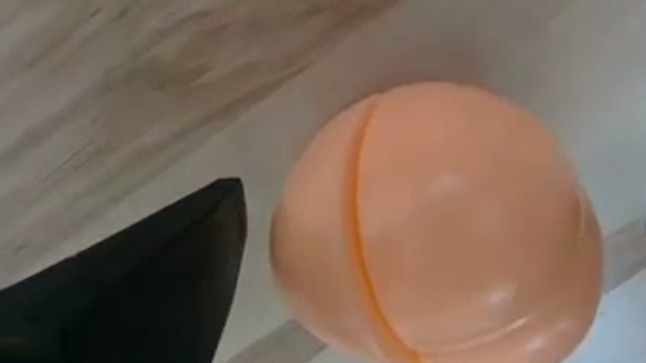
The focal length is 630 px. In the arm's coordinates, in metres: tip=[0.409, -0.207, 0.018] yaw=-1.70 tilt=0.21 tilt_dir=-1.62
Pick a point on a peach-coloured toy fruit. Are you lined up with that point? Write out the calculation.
Peach-coloured toy fruit: at (437, 231)
Where the gripper would land: (442, 203)
Offset right in the picture: about -0.007 m
Offset up in the picture: about 0.008 m (as if seen from straight overhead; perspective puts the point's pixel below the landing spot)
Picture right, in the arm's axes = (cos(yaw), sin(yaw)) = (cos(-1.70), sin(-1.70)) = (-0.129, -0.992)
Picture up, in the arm's axes = (-sin(yaw), cos(yaw)) = (0.992, -0.129)
Move = offset right * picture right + offset up * picture up = -0.007 * (-0.129, -0.992) + 0.008 * (0.992, -0.129) = (0.009, 0.006) m
New position = tip + move = (0.409, -0.207) + (0.009, 0.006) = (0.418, -0.201) m
Length of the move = sqrt(0.009^2 + 0.006^2) = 0.011 m
Lined up (within 0.02 m)? 0.011 < 0.02, so yes
